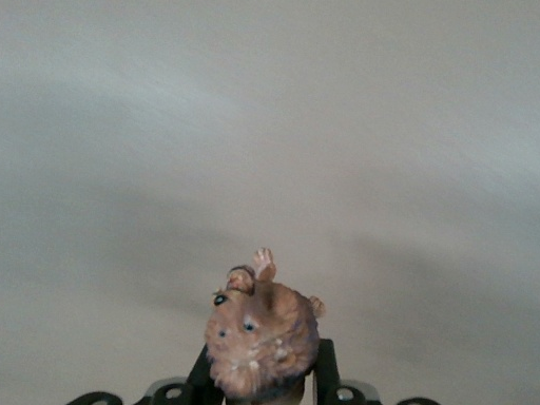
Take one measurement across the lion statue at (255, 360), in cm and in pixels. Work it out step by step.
Actual size: about 3.1 cm
Edges: (207, 349), (307, 372)
Apparent size = sqrt((307 - 207)^2 + (372 - 349)^2) = 103 px
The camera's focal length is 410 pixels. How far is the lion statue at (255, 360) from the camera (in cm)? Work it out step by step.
Depth = focal length * actual size / apparent size = 410 * 3.1 / 103 = 12.3 cm
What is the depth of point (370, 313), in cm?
29.1
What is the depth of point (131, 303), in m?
0.304
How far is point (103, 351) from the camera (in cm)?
31.3
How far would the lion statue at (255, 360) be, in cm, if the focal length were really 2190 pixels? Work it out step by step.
Depth = focal length * actual size / apparent size = 2190 * 3.1 / 103 = 65.9 cm
